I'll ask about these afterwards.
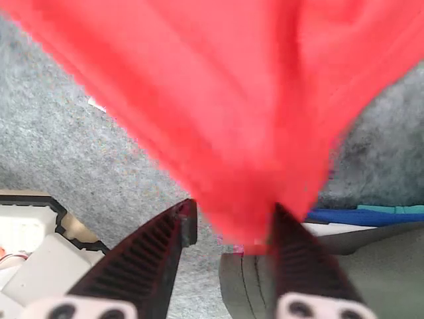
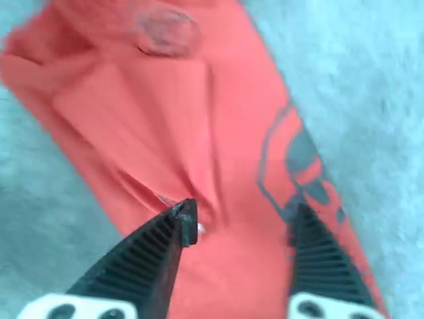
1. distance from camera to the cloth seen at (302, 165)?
Around 18.8 cm.
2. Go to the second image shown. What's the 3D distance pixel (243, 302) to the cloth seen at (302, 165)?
Around 10.8 cm, point to point.
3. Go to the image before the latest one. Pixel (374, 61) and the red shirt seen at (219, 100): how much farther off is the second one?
About 2.1 cm further away.
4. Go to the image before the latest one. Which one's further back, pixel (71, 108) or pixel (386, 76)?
Pixel (71, 108) is farther.
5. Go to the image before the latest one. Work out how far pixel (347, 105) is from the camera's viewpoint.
The depth is 14.6 cm.
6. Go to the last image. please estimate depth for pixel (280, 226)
19.9 cm from the camera.
